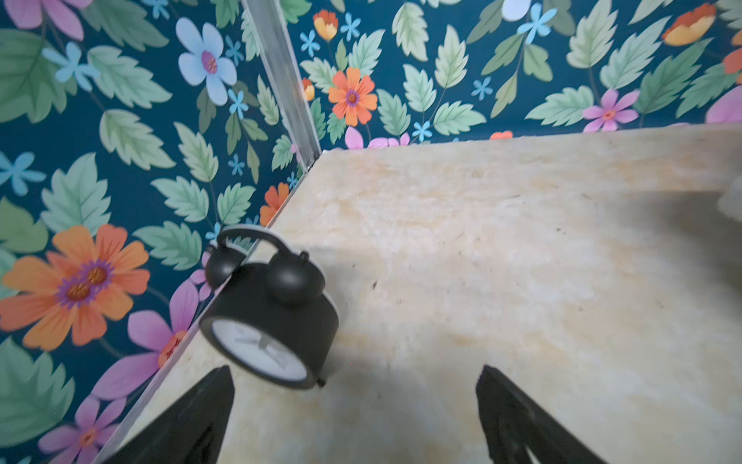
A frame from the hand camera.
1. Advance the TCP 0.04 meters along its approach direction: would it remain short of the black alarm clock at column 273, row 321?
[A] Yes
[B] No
[A]
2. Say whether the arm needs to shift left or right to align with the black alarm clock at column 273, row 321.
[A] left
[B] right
[A]
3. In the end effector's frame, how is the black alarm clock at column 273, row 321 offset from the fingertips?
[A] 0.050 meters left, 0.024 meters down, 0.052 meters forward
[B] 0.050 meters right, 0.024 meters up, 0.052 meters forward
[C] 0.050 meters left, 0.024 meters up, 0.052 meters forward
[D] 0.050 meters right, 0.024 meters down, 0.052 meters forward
[A]
